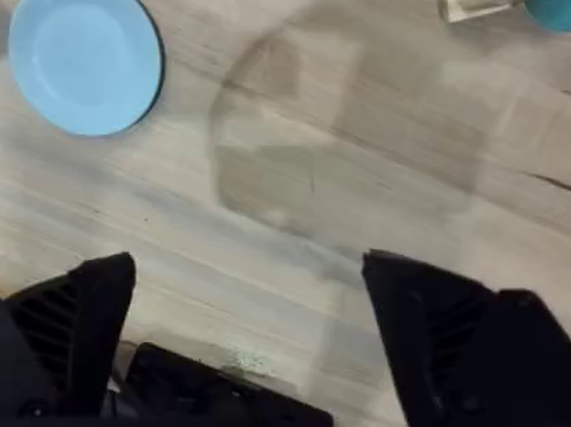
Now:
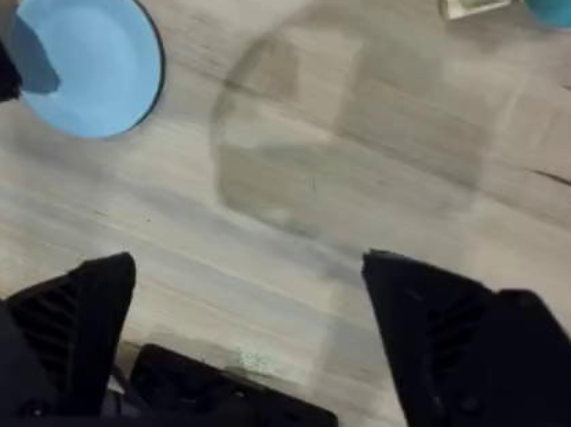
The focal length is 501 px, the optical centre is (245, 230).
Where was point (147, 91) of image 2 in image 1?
[146, 89]
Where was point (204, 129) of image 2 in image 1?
[203, 128]
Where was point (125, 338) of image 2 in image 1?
[124, 338]
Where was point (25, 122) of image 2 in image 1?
[24, 120]
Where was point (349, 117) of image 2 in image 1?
[349, 118]
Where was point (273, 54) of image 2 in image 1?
[272, 54]
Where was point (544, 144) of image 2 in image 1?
[542, 147]
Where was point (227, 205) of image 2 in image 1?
[225, 206]
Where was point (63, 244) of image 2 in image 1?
[61, 242]
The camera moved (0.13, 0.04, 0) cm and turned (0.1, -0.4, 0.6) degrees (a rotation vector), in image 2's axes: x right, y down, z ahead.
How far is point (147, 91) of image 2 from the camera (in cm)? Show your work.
Match in image 1: (146, 89)
Lens distortion: small
Without the rotation = (146, 89) rotated by (-0.1, 0.4, -0.6) degrees = (148, 91)
Disparity in x = 148 − 147 = 1 px, too small to triangulate
Estimated depth ≈ 37.5 cm
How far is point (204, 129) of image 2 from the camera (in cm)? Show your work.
Match in image 1: (203, 128)
Lens distortion: small
Without the rotation = (203, 128) rotated by (-0.1, 0.4, -0.6) degrees = (205, 129)
Disparity in x = 205 − 204 = 1 px, too small to triangulate
Estimated depth ≈ 38.9 cm
